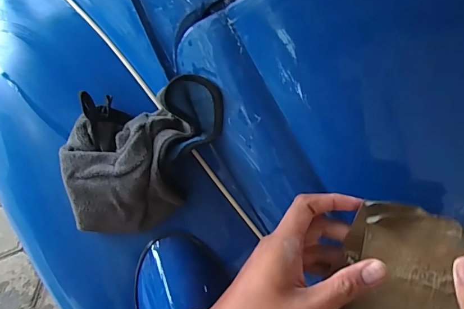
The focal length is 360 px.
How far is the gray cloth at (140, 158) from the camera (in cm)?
43.2
